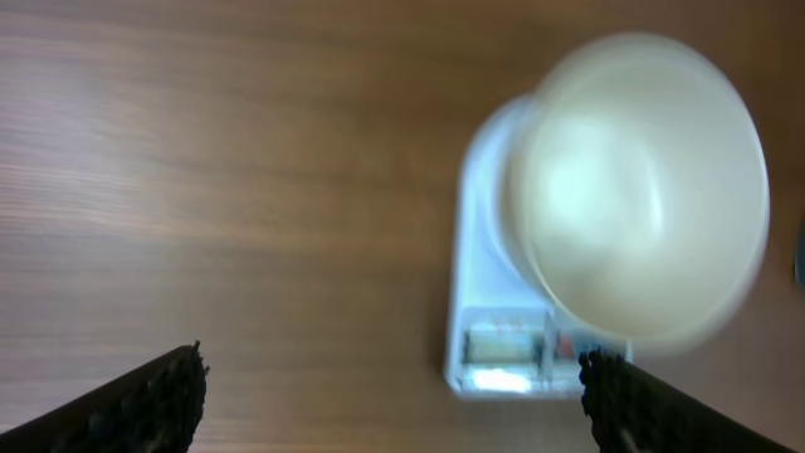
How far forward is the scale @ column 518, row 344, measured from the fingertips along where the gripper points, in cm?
About 15.9 cm

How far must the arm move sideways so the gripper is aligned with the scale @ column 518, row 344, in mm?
Right 84 mm

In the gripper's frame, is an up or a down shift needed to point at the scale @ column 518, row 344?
Down

